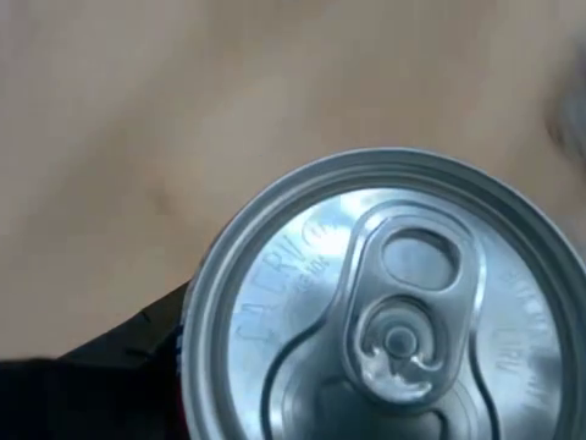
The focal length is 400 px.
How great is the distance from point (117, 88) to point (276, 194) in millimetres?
215

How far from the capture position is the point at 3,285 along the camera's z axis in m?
0.23

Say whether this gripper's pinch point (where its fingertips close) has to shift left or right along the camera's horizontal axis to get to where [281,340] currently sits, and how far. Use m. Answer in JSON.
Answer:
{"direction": "left", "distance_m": 0.019}

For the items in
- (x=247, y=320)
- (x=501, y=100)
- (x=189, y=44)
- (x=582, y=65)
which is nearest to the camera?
(x=247, y=320)

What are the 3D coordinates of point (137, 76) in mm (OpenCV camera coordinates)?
(-95, -88, 250)

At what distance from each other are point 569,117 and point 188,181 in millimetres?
394

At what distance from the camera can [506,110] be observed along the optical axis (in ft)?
1.21

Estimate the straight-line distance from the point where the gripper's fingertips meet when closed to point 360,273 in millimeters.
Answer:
40

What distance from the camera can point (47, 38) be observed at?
0.761ft

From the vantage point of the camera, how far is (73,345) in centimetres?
24.9

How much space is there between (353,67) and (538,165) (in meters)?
0.23

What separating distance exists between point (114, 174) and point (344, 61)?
0.18 metres

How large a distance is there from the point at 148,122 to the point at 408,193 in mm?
218

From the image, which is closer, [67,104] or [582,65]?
[67,104]

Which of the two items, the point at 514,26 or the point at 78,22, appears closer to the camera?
the point at 78,22

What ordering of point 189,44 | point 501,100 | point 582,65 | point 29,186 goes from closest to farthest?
point 29,186
point 189,44
point 501,100
point 582,65

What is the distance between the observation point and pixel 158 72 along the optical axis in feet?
0.83

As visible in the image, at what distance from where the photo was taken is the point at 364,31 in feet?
1.00

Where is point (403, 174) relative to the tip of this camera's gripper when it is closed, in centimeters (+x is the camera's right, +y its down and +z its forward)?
(0.4, -2.8, -3.2)

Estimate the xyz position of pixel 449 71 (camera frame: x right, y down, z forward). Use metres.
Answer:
(0.137, -0.130, 0.340)

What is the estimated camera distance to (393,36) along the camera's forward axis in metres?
0.32

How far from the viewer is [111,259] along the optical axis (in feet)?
0.83

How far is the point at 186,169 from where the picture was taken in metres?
0.27

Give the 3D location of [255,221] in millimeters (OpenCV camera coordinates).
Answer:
(-7, 0, 73)

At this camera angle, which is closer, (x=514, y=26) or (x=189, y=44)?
(x=189, y=44)

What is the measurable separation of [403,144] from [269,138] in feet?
0.38

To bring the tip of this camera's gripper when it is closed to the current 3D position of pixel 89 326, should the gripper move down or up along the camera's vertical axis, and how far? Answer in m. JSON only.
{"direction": "down", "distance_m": 0.047}
